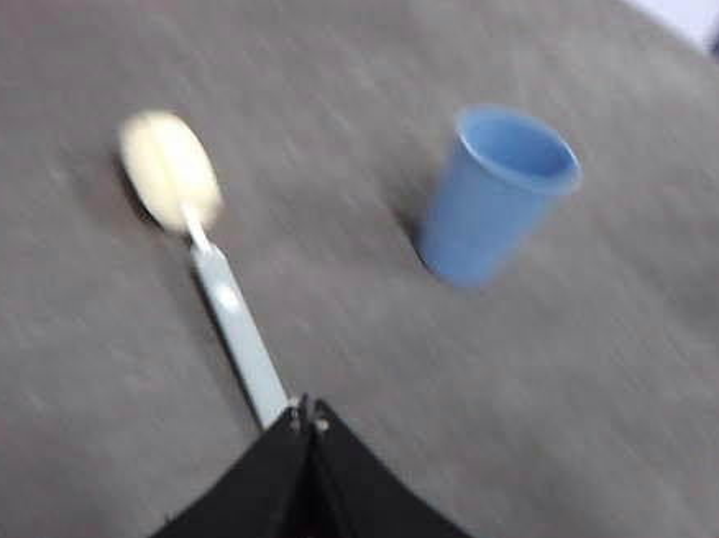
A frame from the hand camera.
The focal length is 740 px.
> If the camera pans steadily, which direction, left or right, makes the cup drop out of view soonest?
Left
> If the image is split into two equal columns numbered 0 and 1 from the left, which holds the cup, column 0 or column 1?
Column 1
